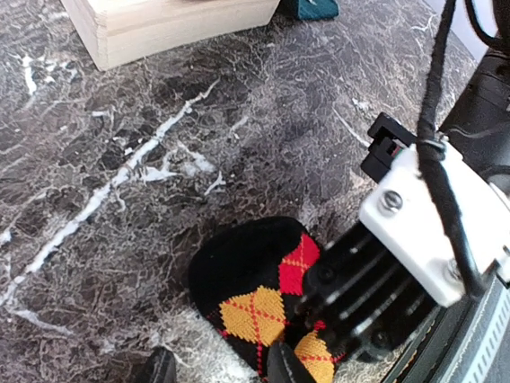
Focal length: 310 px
Question: Would the wooden box near 127,21 have to move rightward in the picture to reach its centre?
Answer: Yes

Question: Where would you grab the wooden box near 127,21, its left or right side, to pull it in toward the middle of the image?
Answer: Right

